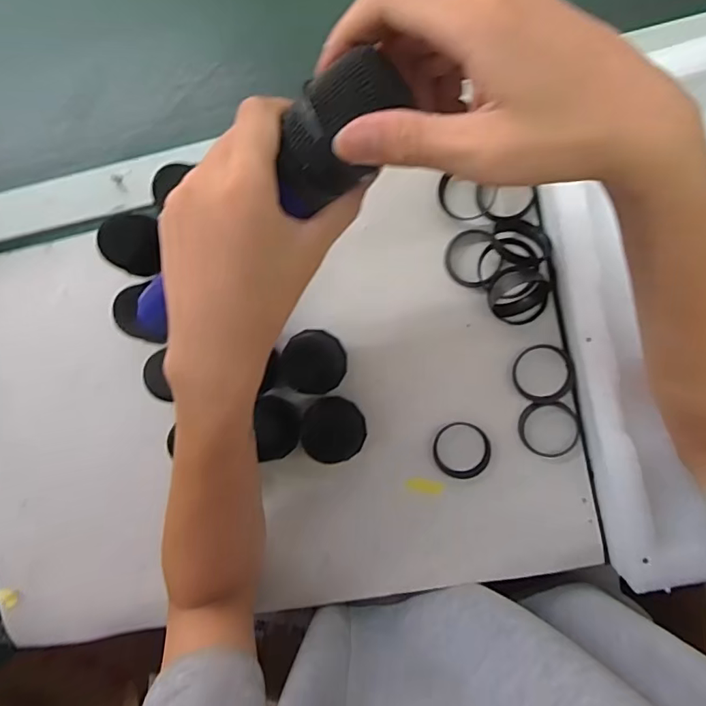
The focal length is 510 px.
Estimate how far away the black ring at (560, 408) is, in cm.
39.0
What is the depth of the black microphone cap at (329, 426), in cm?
38.7
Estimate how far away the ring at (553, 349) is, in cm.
38.3
